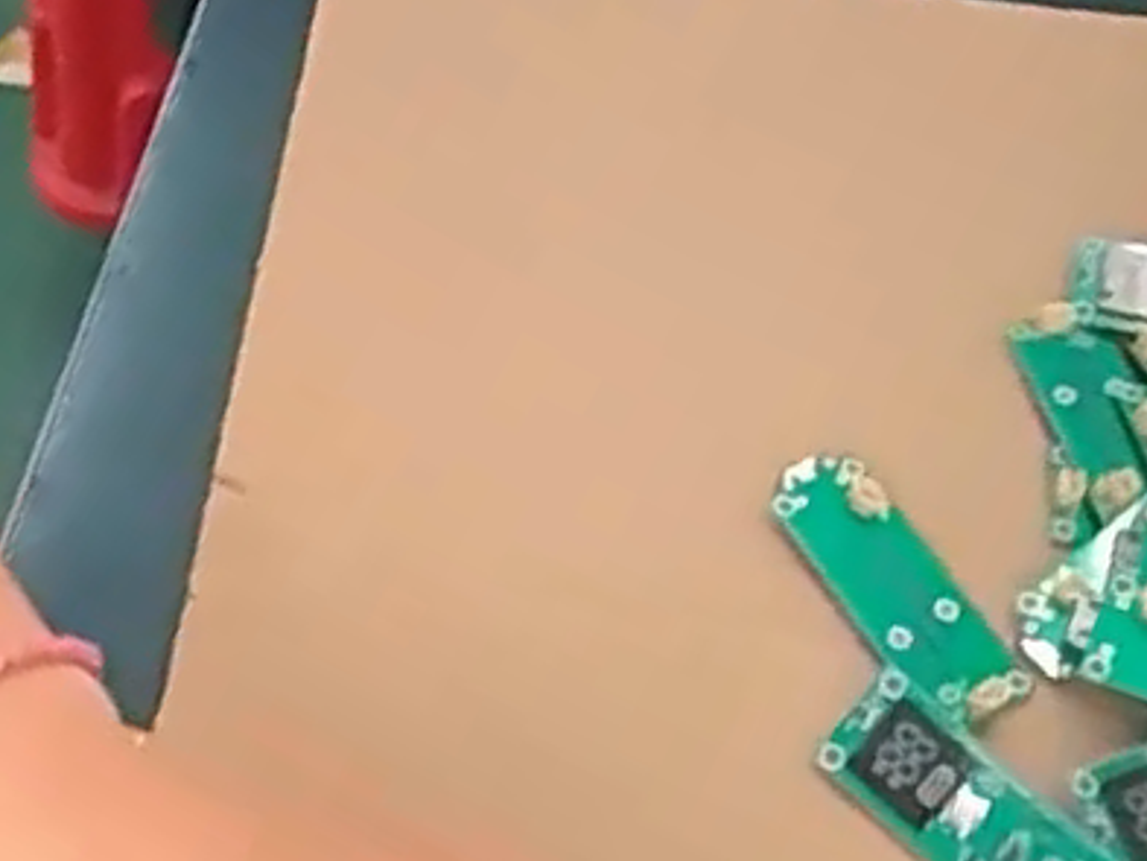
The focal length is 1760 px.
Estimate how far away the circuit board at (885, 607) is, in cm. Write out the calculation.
Edges: (792, 464), (993, 719)
Real size ≈ 5.3 cm
Size in the image = √((993 - 792)² + (719 - 464)²) = 325 px
Distance = focal length · real size / size in the image = 1760 · 5.3 / 325 = 28.7 cm
